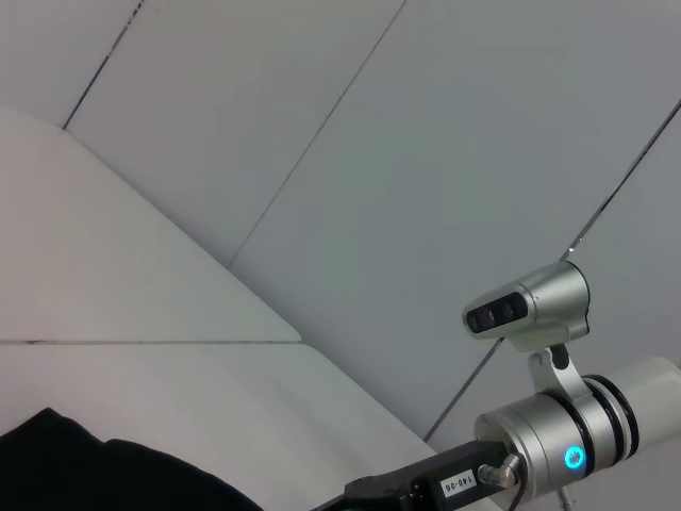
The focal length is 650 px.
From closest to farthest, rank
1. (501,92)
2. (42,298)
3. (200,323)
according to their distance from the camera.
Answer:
(42,298) < (200,323) < (501,92)

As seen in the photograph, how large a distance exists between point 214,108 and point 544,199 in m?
0.515

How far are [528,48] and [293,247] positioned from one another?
419 mm

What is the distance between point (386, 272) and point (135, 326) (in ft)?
1.311

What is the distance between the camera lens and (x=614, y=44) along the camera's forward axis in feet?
2.682

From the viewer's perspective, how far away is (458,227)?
870mm

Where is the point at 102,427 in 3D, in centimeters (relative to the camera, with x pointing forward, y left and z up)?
(42.9, 15.1, -11.0)

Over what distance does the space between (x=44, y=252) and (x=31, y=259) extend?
0.097 feet

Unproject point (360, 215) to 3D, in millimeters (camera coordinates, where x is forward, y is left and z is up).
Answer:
(920, -38, 63)

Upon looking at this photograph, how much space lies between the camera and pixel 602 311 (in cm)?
80.0

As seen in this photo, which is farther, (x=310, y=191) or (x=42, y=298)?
(x=310, y=191)

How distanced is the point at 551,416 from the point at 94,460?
0.293 metres

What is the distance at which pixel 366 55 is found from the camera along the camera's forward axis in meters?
0.935

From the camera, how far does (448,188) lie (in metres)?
0.878

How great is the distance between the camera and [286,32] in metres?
0.979

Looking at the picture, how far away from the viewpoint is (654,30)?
802 millimetres

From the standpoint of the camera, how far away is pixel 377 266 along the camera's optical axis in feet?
2.975

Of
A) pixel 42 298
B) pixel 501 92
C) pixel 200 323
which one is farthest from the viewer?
pixel 501 92

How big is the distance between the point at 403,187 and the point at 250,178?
0.241m

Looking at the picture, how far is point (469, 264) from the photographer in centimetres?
86.1

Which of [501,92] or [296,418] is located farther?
[501,92]

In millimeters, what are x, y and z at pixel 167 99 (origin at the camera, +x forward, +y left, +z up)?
(1044, 265, 257)

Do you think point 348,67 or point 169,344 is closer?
point 169,344
